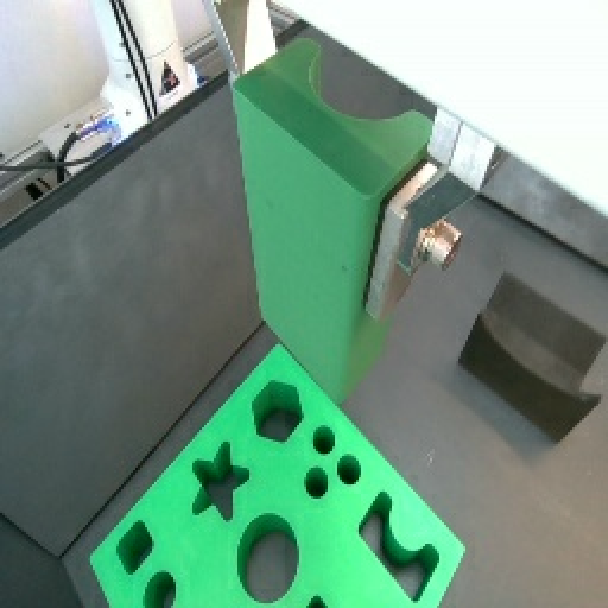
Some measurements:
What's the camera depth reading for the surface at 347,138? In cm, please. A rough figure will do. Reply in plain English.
12 centimeters.
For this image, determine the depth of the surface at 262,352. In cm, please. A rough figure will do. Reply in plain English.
Looks like 47 centimeters.
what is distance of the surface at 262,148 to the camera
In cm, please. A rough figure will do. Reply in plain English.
13 centimeters or so.
